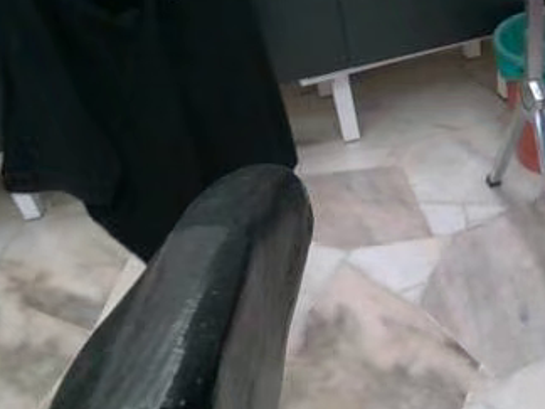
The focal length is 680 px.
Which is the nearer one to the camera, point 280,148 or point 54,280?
point 280,148

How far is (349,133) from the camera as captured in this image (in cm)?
139.2

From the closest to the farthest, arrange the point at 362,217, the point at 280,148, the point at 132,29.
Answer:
the point at 132,29 < the point at 280,148 < the point at 362,217

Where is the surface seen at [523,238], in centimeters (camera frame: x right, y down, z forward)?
(41.2, 5.6, 106.4)

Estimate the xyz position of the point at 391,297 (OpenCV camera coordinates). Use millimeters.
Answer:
(186, 145, 1039)

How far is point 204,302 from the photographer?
6.4 cm

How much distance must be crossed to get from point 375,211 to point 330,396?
1.300ft

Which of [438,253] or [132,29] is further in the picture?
[438,253]

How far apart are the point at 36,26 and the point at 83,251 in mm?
692

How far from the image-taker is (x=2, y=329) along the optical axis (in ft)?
3.936

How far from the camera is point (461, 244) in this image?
3.580ft

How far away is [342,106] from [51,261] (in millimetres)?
624

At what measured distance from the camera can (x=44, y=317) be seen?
1.195 m

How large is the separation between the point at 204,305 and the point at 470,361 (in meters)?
0.918

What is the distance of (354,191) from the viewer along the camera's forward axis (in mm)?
1278

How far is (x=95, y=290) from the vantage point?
1219mm

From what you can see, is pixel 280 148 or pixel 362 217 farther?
pixel 362 217

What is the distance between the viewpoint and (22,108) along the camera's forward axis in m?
0.708

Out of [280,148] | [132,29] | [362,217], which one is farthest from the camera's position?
[362,217]

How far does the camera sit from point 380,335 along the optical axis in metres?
0.986

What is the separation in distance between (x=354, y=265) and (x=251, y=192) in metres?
1.053

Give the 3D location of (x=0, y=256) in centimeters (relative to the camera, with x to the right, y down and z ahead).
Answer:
(-51.0, 10.0, 136.1)

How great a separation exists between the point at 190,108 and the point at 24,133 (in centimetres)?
21.0
